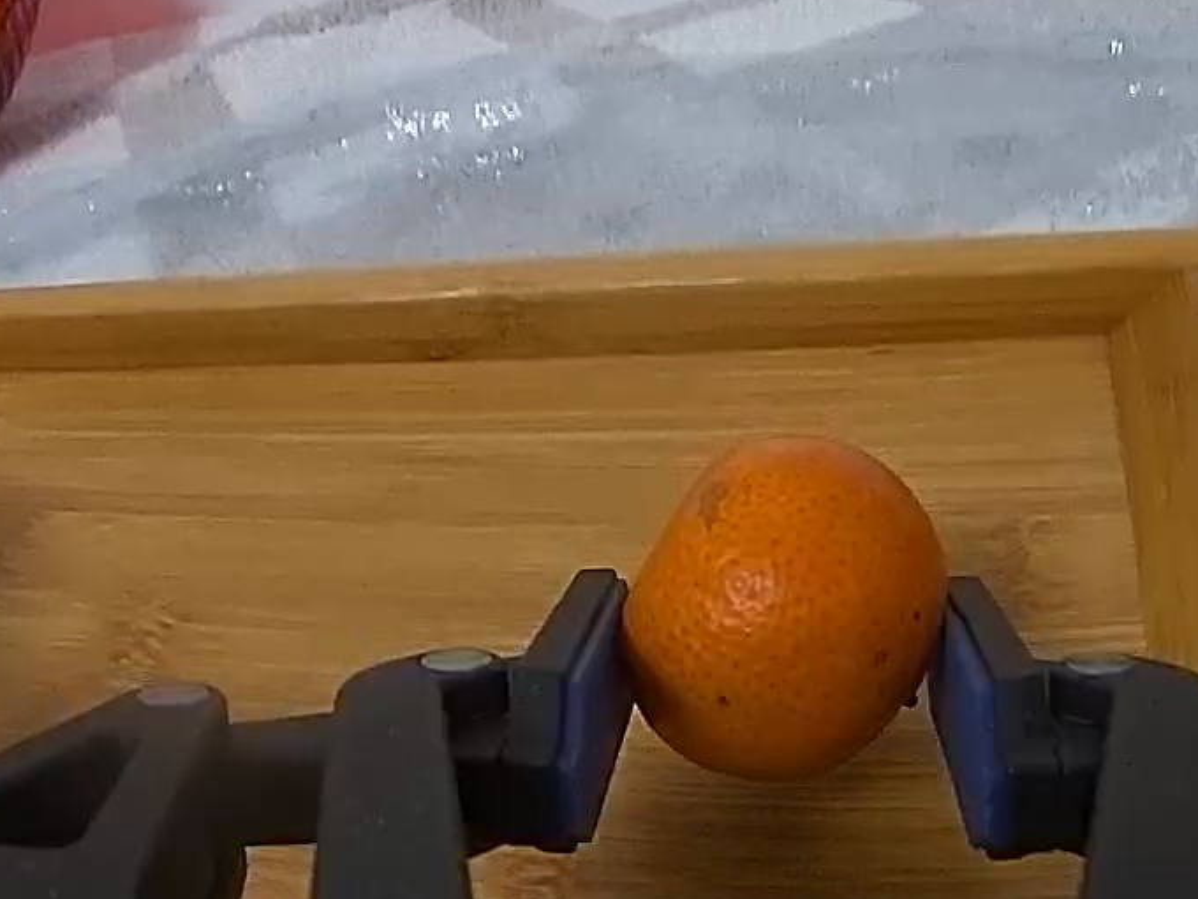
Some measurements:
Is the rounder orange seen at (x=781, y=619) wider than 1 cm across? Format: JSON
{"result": true}
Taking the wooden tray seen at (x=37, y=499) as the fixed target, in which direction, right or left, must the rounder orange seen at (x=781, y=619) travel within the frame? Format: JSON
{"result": "left"}
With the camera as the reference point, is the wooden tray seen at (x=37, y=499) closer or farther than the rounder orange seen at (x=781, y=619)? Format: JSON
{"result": "farther"}
